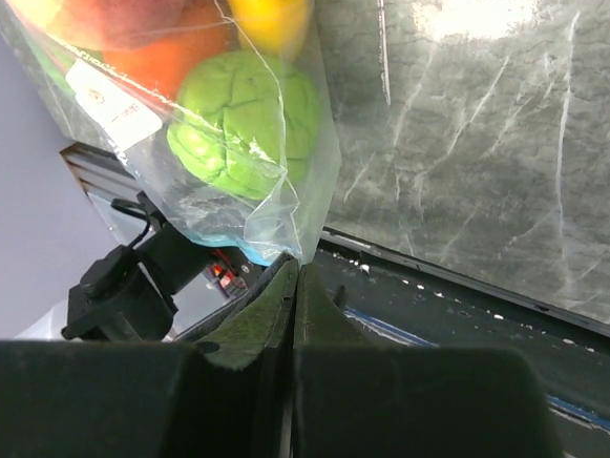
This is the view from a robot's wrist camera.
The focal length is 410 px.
1. the spot at pixel 593,6 or the spot at pixel 595,451 nearer to camera
spot at pixel 593,6
2. the spot at pixel 68,203 or the spot at pixel 267,187 nearer to camera
spot at pixel 267,187
3. the spot at pixel 541,240 or the spot at pixel 576,104 nearer to camera
spot at pixel 576,104
